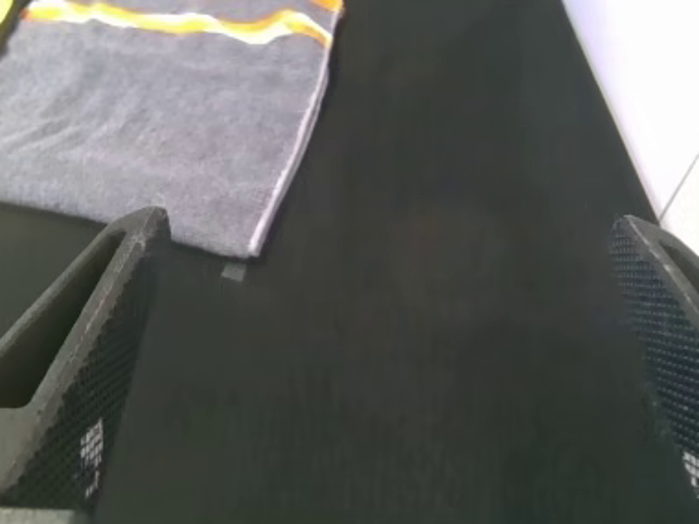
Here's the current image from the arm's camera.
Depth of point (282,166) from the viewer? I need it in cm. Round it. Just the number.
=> 44
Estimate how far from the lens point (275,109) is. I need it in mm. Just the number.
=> 483
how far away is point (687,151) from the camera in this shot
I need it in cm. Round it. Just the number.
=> 41
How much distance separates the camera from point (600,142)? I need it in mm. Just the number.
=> 475
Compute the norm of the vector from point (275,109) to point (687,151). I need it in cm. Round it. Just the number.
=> 31
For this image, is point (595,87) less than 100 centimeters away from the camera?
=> Yes.
